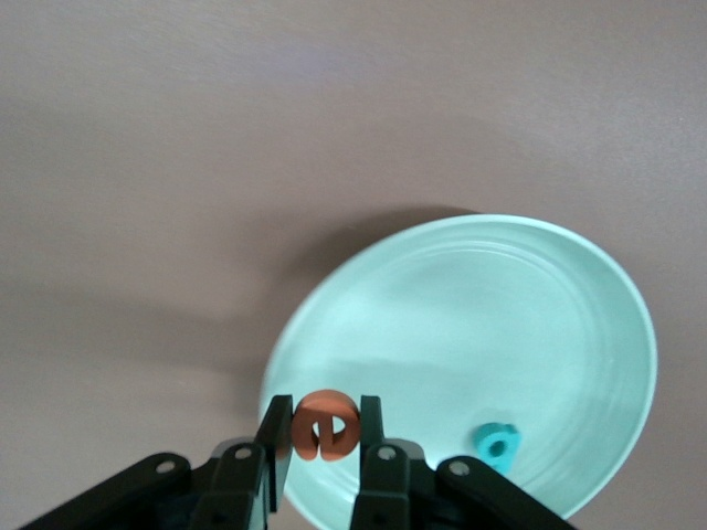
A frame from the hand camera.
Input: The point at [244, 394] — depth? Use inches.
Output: Roughly 8.9 inches.
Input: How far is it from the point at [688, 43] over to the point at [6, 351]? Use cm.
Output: About 35.4 centimetres.
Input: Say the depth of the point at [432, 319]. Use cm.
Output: Close to 21.7 centimetres.
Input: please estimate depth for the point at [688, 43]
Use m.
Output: About 0.193 metres from the camera.
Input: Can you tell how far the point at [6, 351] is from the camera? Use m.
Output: The depth is 0.208 metres.
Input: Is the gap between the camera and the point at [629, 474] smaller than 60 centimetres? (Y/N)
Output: Y
